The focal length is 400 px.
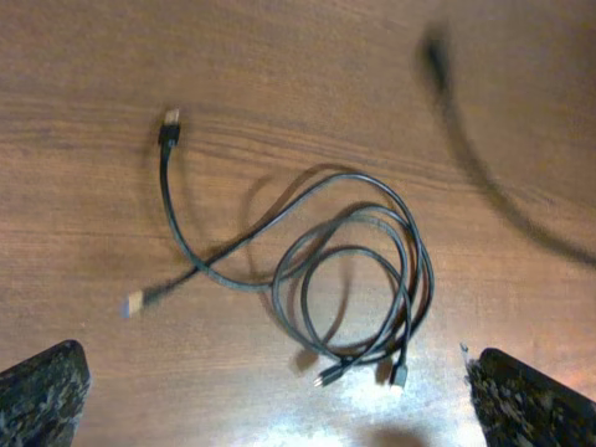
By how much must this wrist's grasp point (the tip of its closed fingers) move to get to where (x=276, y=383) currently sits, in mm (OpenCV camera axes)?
(-16, 104, 253)

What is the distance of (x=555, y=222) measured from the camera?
1.769 feet

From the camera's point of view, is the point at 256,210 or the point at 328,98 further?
the point at 328,98

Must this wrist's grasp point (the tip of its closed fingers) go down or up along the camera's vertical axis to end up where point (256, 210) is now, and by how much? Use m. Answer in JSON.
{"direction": "up", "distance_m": 0.045}

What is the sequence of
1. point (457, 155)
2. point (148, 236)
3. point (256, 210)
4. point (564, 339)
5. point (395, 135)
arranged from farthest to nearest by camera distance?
point (564, 339), point (457, 155), point (395, 135), point (256, 210), point (148, 236)

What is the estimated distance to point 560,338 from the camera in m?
0.525

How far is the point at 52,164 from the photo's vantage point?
286 millimetres

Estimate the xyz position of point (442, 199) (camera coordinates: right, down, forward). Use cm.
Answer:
(16.1, -2.7, 45.2)

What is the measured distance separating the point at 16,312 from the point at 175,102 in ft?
0.637

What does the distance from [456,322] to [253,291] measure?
24.0 cm

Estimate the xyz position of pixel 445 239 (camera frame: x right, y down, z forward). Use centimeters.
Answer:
(16.3, 1.7, 44.9)

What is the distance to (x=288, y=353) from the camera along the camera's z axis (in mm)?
356

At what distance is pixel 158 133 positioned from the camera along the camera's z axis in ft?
1.053

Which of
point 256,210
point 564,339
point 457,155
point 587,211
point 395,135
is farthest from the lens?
point 587,211

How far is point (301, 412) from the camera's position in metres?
0.357

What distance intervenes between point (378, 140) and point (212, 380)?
277 millimetres

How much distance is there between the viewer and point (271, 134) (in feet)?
1.199

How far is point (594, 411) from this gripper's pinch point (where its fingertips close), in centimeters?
5.9

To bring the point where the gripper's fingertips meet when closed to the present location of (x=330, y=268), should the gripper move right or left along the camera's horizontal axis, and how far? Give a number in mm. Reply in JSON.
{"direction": "right", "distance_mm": 34}

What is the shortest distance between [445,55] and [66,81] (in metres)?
0.398

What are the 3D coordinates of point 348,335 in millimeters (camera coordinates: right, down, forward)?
(48, 107, 384)

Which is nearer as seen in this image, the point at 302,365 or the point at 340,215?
the point at 302,365

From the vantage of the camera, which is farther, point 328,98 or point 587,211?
point 587,211

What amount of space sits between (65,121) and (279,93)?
7.10 inches

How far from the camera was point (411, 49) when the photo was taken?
451 millimetres

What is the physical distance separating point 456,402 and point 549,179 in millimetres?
319

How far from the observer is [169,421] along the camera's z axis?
1.009 ft
